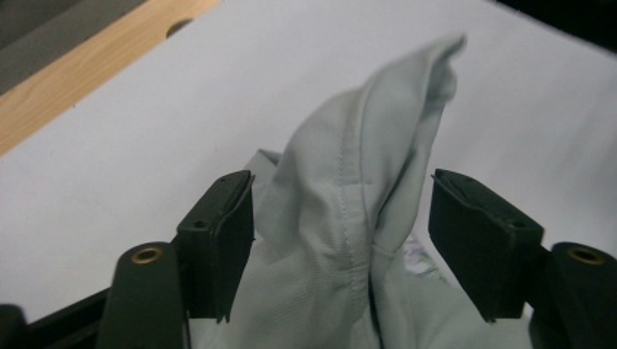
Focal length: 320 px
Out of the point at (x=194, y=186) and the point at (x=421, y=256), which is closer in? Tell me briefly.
the point at (x=421, y=256)

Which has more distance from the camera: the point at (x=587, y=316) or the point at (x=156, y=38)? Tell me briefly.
The point at (x=156, y=38), I'd say.

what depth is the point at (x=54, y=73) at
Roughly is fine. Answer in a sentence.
It's about 355 mm away.

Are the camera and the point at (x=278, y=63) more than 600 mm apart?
Nope.

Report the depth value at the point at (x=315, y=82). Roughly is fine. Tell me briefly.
Roughly 317 mm from the viewpoint.

